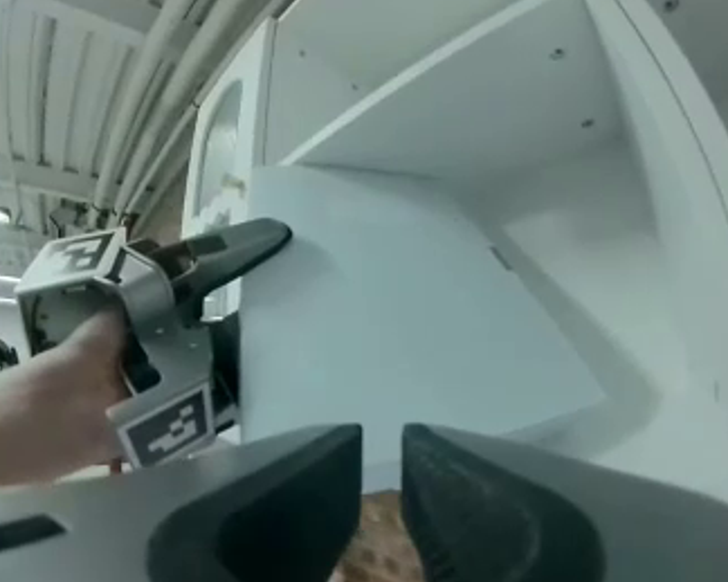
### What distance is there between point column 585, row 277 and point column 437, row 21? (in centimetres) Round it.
47 centimeters

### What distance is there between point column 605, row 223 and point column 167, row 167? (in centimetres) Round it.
247 centimeters

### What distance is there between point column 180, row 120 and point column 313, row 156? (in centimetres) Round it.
158 centimeters

